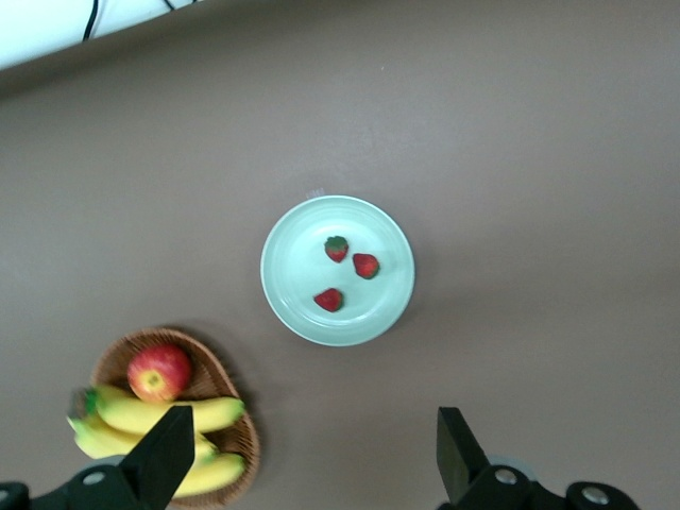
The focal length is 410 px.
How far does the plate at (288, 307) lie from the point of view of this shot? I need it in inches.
about 21.6 in
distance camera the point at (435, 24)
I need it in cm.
about 49.9 cm
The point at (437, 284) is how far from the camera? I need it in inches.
about 21.5 in
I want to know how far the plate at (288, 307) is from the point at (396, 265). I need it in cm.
about 15.4 cm
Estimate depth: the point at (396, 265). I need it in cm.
about 53.3 cm
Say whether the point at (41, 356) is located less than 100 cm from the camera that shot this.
yep
